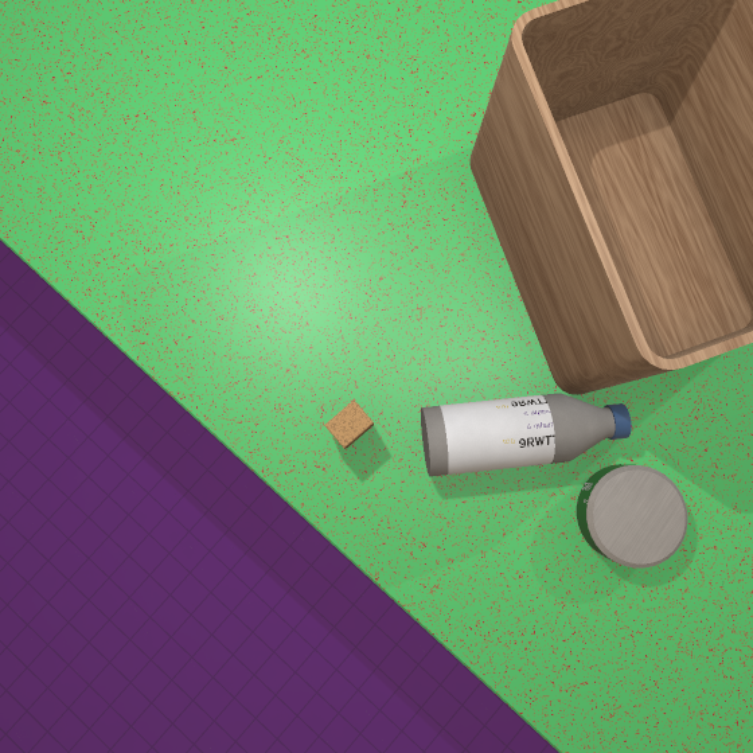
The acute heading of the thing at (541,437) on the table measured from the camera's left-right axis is 6°.
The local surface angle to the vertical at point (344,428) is 90°.
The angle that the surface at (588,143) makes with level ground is 0°.
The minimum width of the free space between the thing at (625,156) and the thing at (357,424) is 0.168m.
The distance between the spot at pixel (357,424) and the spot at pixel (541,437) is 0.149m.
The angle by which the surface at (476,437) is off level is 2°.
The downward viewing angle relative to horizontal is 83°.
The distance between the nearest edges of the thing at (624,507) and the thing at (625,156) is 0.067m.
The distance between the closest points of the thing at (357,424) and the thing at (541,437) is 0.042m.
